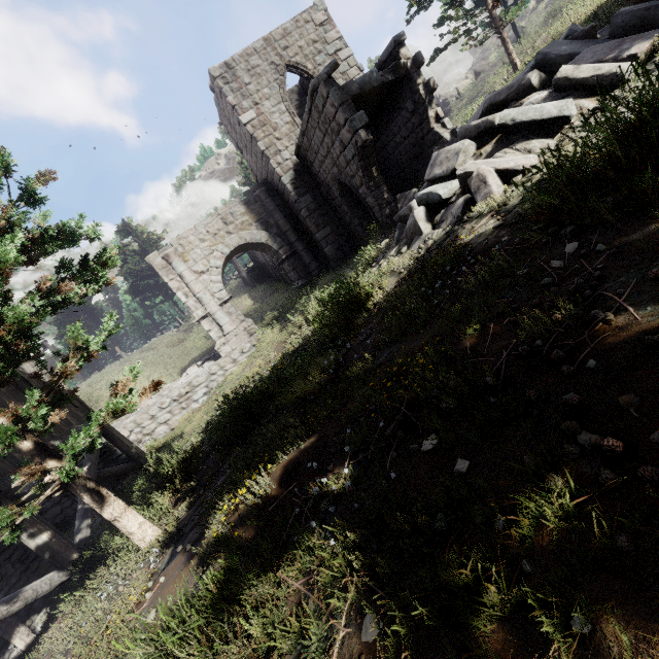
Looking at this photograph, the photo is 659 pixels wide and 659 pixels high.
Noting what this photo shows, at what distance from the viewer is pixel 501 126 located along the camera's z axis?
5.75m

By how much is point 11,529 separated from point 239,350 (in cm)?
1178

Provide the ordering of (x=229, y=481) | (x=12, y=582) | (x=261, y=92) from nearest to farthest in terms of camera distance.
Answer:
(x=229, y=481)
(x=12, y=582)
(x=261, y=92)

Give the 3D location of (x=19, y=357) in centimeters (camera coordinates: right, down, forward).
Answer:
(-448, 41, 475)

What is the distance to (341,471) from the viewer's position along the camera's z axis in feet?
8.95

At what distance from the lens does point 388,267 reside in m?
7.32

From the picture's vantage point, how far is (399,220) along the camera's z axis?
8.98 m

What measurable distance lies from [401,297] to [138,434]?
15.5 meters

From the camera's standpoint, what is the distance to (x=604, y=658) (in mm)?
991

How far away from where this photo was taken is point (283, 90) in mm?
14438

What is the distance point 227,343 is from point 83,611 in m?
11.6

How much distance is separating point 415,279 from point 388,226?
24.5 ft

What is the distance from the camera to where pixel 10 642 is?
7465 millimetres

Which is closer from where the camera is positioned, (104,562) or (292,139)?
(104,562)

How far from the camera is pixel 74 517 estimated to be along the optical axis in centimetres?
1460

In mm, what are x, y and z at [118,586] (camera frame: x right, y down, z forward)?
(-3640, 4441, 5695)

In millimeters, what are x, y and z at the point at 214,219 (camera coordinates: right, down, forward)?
(-5820, -5559, 16703)

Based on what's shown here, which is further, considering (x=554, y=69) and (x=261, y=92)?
(x=261, y=92)

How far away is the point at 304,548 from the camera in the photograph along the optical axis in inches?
93.0

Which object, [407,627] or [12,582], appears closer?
[407,627]

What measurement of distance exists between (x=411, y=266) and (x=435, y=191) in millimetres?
1706

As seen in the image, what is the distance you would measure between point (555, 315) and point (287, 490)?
2674 millimetres

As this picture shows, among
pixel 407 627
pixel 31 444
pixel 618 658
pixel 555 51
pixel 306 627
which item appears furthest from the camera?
pixel 555 51
